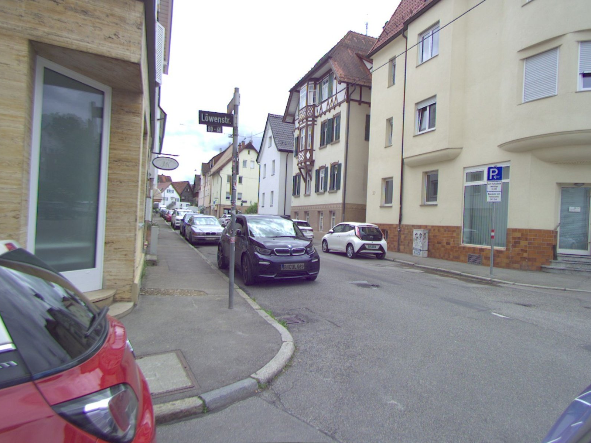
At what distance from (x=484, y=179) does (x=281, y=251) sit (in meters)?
9.26

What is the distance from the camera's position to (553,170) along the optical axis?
11.5 m

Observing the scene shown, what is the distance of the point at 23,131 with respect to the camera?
13.0ft

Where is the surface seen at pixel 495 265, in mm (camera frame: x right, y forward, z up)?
(6803, 12562, -1457)

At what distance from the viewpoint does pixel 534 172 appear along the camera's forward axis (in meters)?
11.7

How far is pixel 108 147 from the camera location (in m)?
5.36

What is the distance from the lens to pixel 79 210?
5140 millimetres

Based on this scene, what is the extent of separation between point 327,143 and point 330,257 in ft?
42.4

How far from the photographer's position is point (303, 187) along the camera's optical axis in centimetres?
2928

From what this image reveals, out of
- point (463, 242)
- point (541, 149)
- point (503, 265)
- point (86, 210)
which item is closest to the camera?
point (86, 210)

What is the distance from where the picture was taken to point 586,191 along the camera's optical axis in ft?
38.0

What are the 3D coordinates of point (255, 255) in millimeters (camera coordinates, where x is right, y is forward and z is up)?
(-873, 8010, -719)

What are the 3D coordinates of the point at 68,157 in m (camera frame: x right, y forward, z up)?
(-3.01, 4.82, 0.82)

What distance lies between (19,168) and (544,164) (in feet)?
43.6

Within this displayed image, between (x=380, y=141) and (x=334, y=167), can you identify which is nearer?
(x=380, y=141)

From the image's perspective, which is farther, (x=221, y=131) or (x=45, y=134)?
(x=221, y=131)

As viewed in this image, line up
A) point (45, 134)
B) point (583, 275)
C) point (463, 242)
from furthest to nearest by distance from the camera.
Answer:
point (463, 242)
point (583, 275)
point (45, 134)

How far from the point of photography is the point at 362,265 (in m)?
12.3

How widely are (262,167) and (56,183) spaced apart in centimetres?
3545

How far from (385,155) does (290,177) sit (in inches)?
655

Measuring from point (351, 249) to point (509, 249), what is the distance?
18.2ft

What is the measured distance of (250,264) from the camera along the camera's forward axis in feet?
26.6
